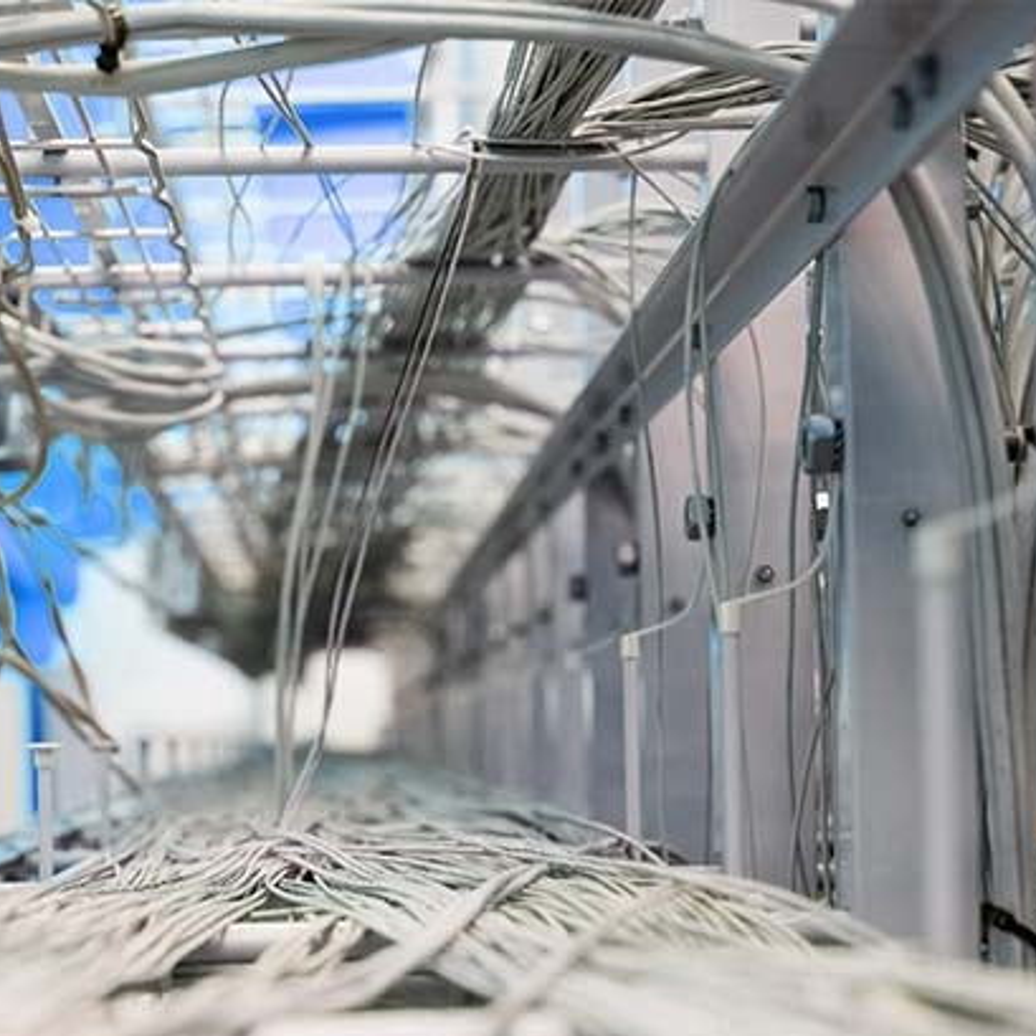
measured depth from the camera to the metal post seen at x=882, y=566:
1.22m.
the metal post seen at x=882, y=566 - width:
0.08m.
